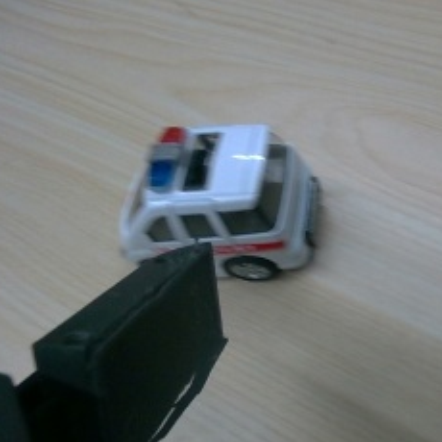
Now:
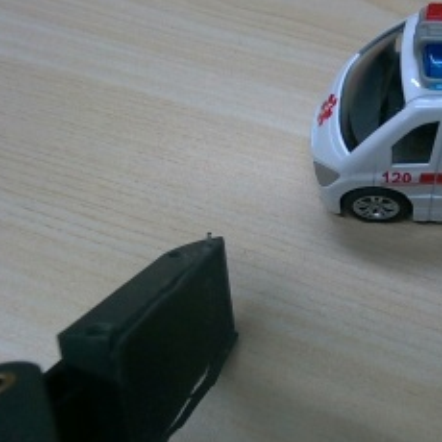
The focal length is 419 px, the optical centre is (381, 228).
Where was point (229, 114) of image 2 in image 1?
[400, 317]
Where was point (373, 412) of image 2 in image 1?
out of view
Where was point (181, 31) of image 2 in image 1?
[347, 206]
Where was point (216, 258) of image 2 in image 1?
on the gripper
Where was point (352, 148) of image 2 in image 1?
moved
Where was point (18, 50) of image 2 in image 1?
hidden
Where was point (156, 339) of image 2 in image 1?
on the gripper
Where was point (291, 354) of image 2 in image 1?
out of view
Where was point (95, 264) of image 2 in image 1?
out of view
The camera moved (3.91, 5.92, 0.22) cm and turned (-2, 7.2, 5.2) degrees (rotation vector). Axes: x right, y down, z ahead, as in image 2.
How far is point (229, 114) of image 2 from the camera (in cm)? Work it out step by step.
In image 1: (400, 317)
Lens distortion: small
Corrected for the turn = (400, 317) rotated by (2, -7.2, -5.2) degrees = (355, 302)
Shift in y = 302 - 114 = 188 px
Pixels from centre = 302 - 228 = 74 px
Depth = (focal length * move down - pixels from centre * move ahead) / shift = (419 * 5.92 - 74 * 0.22) / 188 = (2480.48 - 16.28) / 188 = 2464.2 / 188 = 13.1 cm
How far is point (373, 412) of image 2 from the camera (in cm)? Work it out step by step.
In image 1: out of view, so can't triangulate
Depth ~ 9.1 cm
